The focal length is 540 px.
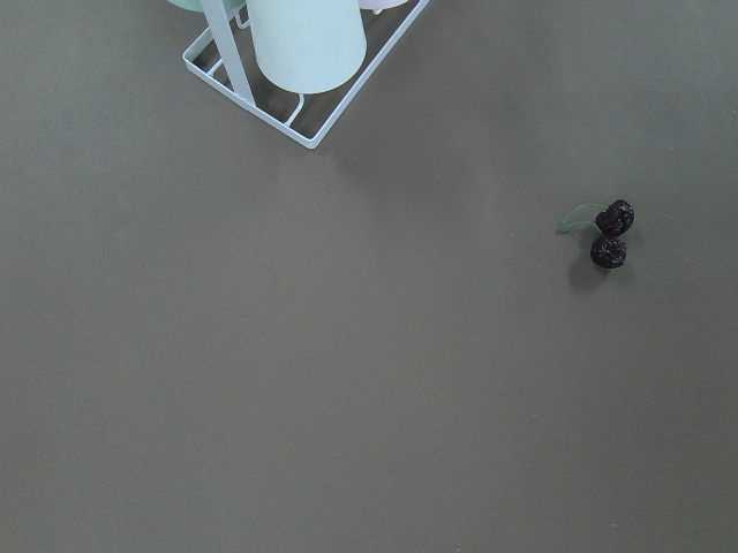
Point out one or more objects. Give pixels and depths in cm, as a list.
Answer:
- white cup rack (236, 67): 39.7 cm

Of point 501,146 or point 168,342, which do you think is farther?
point 501,146

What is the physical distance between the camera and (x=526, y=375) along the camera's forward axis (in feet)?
1.310

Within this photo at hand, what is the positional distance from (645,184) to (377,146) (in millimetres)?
220

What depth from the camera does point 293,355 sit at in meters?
0.399

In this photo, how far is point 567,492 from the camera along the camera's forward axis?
0.381 m

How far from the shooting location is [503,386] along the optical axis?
1.303 feet

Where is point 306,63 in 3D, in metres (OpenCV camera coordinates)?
(-0.040, -0.135, 0.335)

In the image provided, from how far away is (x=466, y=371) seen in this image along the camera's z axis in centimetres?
39.9

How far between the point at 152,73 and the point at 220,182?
0.384 ft

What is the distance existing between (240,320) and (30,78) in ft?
0.907

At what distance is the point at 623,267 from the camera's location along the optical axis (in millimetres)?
421

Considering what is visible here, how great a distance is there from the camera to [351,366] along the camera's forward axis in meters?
0.398

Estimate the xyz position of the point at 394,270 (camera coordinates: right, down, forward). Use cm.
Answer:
(2.0, -0.7, 41.6)

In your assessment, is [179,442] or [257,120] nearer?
[179,442]

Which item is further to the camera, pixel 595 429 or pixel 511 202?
pixel 511 202

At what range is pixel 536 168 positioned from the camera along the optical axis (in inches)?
17.24

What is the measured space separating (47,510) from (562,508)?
0.359m
